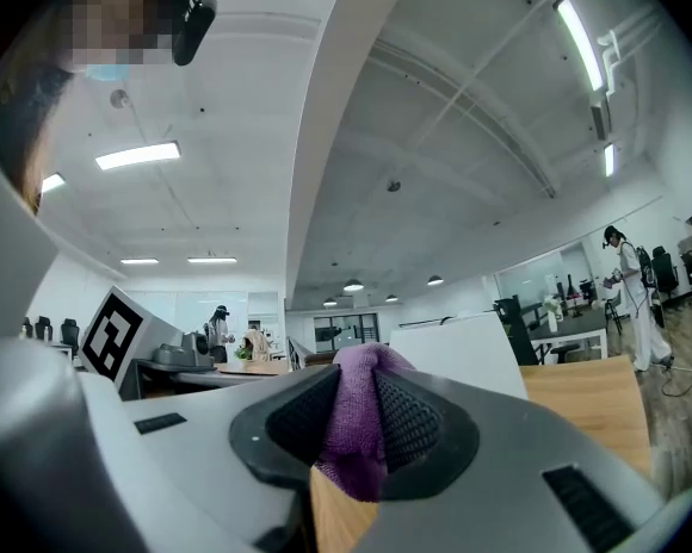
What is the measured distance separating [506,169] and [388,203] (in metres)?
2.691

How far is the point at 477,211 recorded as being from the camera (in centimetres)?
404.7

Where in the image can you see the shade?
(476, 341)

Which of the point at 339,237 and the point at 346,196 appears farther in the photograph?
the point at 339,237

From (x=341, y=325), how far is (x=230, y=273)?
14.145 feet

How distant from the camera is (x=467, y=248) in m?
5.509

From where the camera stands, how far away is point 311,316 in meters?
7.050

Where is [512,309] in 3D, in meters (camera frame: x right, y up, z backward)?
(1.253, -0.249, -1.041)

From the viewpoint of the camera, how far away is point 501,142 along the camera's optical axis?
1.869 meters

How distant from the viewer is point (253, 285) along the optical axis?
5216mm

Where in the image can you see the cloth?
(357, 451)

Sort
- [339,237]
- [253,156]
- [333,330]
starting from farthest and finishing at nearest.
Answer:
[333,330] > [339,237] > [253,156]

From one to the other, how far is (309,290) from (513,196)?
285.90 inches

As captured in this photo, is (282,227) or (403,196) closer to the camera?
(403,196)

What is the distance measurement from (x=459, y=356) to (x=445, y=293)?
736.9cm

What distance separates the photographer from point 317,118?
0.798m

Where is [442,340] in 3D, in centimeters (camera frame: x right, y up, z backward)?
(9.9, -6.7, -16.6)

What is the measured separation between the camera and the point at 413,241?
5.505 m

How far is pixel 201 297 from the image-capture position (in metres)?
4.623
